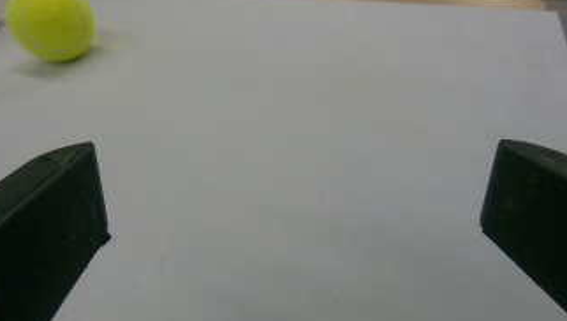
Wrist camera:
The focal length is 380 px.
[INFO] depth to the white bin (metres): not in this picture
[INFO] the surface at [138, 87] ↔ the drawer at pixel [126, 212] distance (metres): no drawer in this image
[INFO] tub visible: 0
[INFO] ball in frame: 1
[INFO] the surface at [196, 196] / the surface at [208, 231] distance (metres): 0.026
